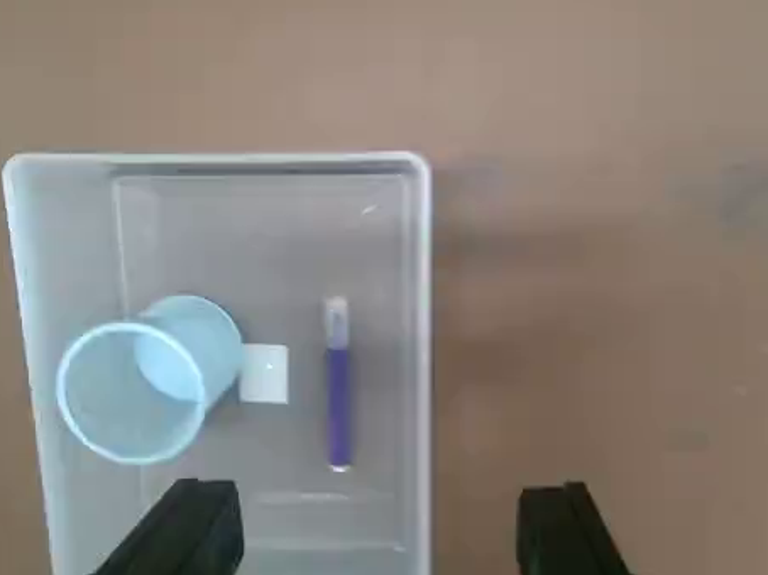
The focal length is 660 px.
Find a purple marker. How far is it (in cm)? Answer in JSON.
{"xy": [337, 315], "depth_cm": 48.3}
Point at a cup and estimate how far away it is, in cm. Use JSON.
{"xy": [141, 379], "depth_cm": 49.2}
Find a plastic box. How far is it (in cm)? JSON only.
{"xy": [264, 235], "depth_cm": 47.1}
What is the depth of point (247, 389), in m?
0.494
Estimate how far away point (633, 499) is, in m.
0.515
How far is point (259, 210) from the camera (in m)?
0.468
